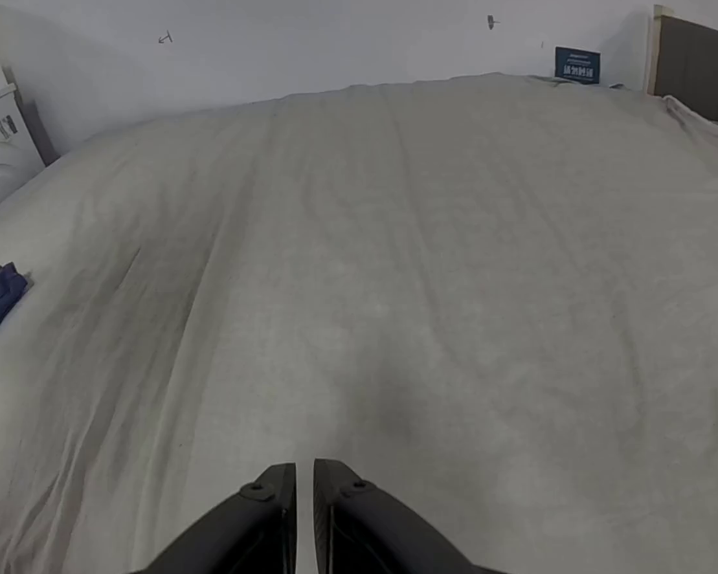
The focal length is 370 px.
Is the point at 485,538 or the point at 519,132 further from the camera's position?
the point at 519,132

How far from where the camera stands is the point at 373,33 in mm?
917

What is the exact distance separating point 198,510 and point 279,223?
300 mm

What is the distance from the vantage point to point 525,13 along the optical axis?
85.2cm

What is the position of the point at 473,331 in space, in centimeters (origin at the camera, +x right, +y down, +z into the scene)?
(8.8, 3.3, 27.4)

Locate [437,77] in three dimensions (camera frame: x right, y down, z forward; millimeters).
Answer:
(254, -636, 1002)

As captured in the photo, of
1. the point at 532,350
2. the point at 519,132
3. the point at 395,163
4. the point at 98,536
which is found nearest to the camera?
the point at 98,536

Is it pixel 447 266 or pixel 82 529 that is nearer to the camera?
pixel 82 529

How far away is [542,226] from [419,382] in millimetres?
236

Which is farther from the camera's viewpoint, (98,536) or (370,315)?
(370,315)

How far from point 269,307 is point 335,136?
0.401 m

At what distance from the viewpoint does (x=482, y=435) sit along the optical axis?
21.4cm

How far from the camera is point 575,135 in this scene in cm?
55.8

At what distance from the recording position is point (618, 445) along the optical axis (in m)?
0.194

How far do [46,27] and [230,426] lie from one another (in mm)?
1491

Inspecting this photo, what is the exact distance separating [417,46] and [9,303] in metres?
1.146

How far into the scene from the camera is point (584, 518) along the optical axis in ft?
0.541

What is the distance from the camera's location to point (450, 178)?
44.8 centimetres

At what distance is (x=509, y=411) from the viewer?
224 millimetres

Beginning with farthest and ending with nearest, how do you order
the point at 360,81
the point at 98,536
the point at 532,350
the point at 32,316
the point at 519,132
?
the point at 360,81, the point at 519,132, the point at 32,316, the point at 532,350, the point at 98,536

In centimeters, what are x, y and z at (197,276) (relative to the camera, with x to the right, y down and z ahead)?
(-16.0, -1.1, 34.4)

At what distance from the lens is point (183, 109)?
3.392ft

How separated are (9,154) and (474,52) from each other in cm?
153.4
